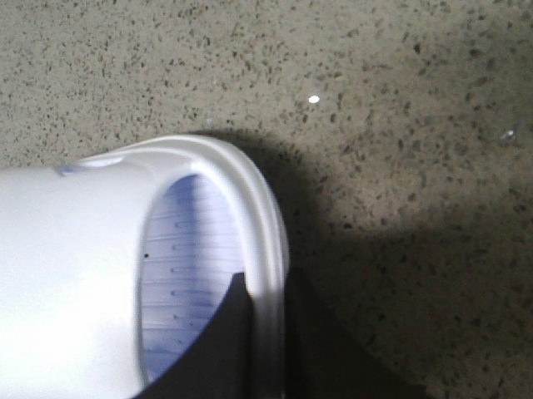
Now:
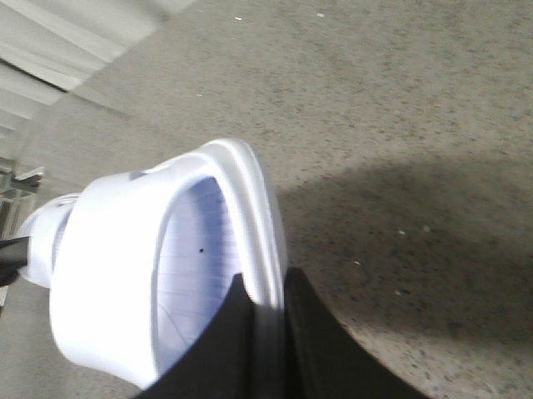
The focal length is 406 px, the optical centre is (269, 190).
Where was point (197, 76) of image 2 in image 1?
out of view
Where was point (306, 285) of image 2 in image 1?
on the gripper
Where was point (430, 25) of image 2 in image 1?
out of view
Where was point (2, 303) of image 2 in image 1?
out of view
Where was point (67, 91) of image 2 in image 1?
out of view
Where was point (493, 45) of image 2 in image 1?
out of view
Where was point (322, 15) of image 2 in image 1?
out of view
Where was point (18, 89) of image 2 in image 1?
out of view
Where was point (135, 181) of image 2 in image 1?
moved
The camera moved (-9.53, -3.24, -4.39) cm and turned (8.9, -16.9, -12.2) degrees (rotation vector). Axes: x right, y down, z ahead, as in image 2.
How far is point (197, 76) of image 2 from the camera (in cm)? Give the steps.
Same point in image 1: out of view, so can't triangulate
Depth ≈ 52.6 cm
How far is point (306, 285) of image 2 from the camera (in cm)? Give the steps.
Same point in image 1: it moves with the camera, so can't triangulate
Depth ≈ 10.3 cm
